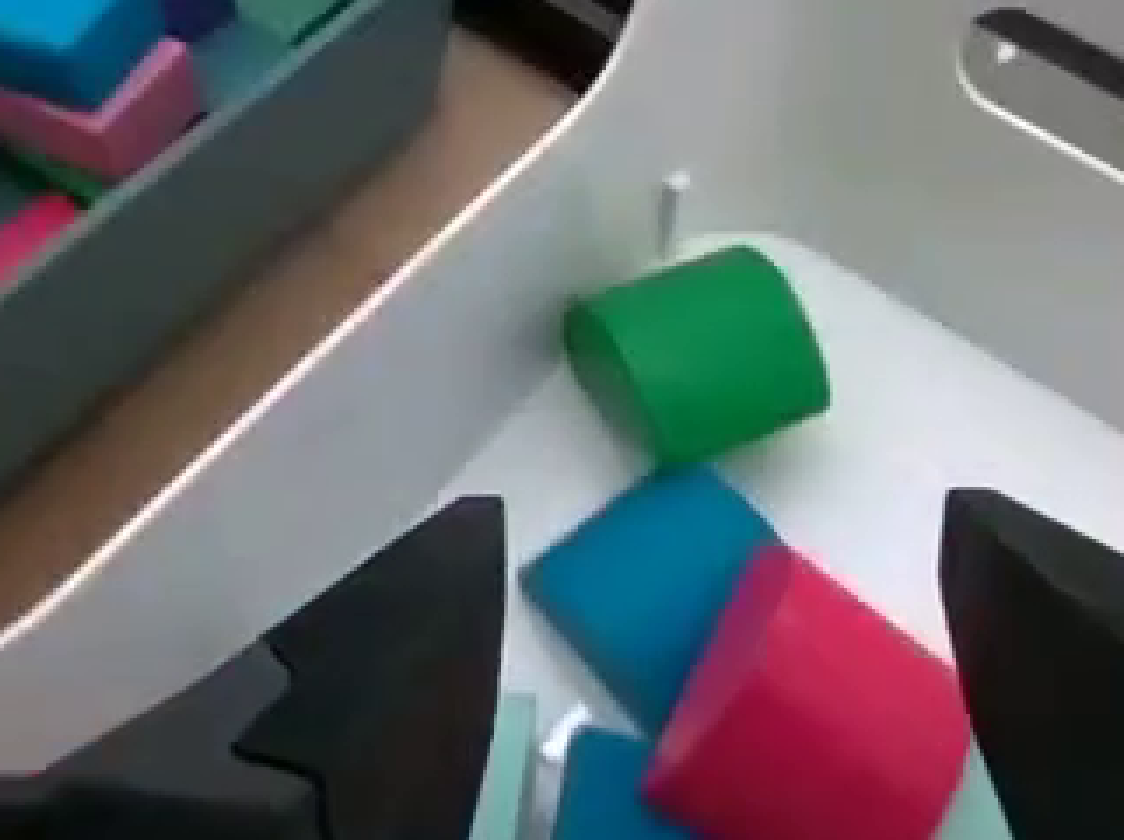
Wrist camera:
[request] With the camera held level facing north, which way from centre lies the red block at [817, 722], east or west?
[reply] East.
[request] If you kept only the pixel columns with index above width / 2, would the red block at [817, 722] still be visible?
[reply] Yes.
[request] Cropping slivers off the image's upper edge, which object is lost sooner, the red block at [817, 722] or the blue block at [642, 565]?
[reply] The blue block.
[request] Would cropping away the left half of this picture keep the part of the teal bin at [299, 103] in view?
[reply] No.
